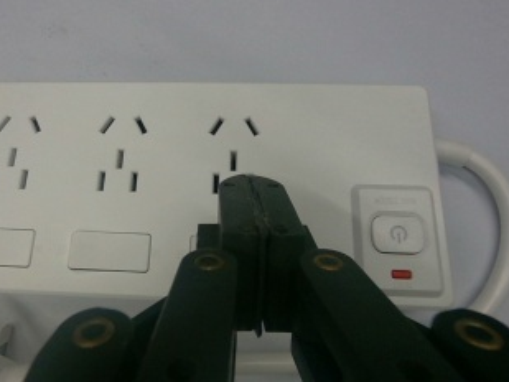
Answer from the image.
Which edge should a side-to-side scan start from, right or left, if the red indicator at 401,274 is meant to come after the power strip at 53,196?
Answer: left
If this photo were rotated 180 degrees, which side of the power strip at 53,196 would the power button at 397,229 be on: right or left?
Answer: left
